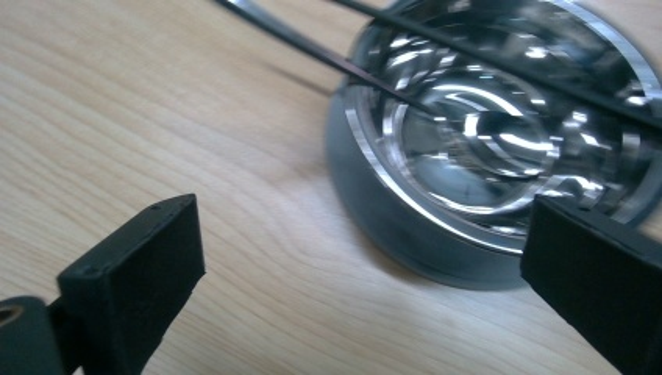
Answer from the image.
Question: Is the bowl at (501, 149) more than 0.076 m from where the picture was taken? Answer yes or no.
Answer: Yes.

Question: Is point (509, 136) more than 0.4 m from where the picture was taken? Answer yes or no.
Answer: No.

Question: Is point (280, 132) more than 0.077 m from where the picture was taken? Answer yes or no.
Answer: Yes.

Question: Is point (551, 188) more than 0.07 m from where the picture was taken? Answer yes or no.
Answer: Yes.

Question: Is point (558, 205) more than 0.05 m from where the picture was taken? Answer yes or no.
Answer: Yes.

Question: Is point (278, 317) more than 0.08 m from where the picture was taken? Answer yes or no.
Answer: Yes.

